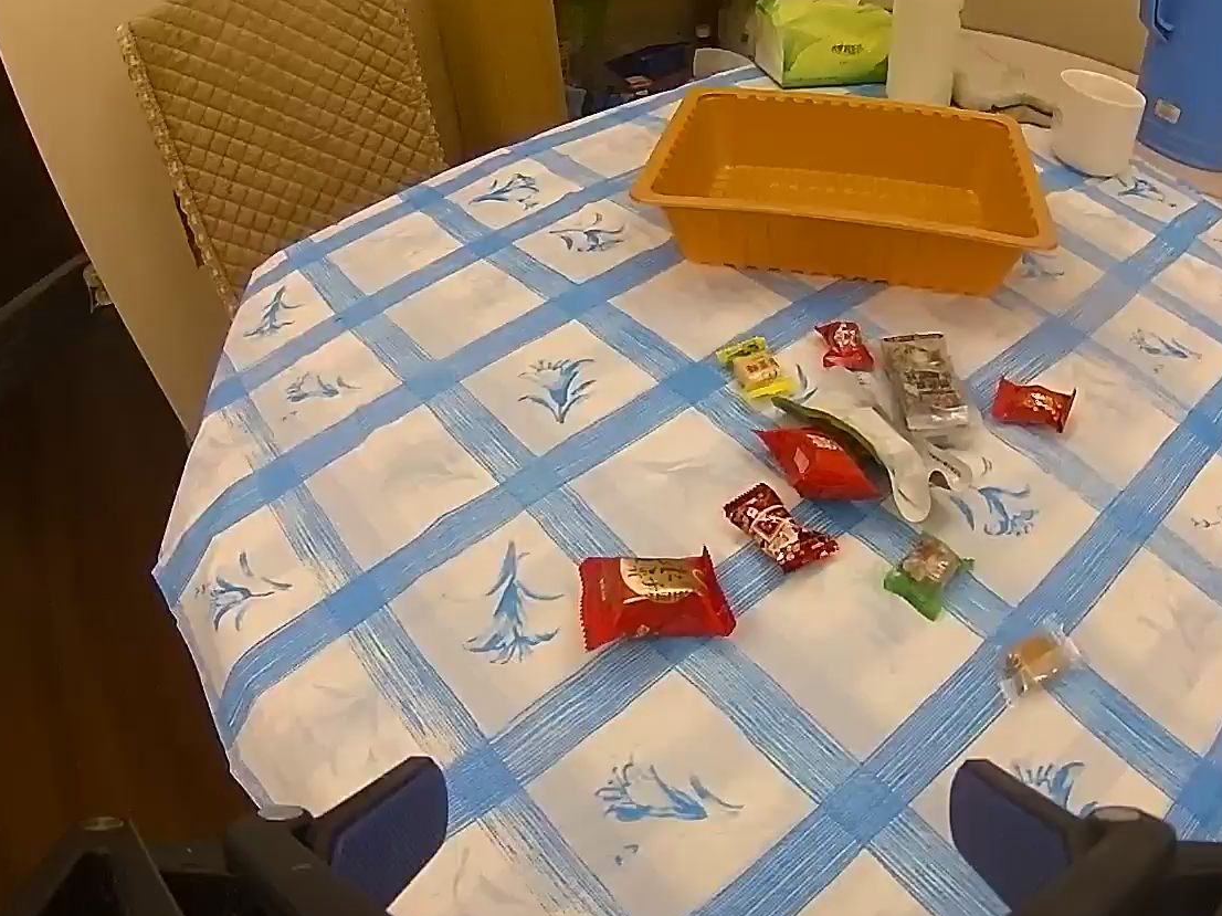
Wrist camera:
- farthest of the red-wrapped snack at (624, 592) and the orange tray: orange tray
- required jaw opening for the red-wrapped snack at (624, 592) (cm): 3
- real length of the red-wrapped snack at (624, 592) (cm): 6
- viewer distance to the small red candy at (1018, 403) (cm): 45
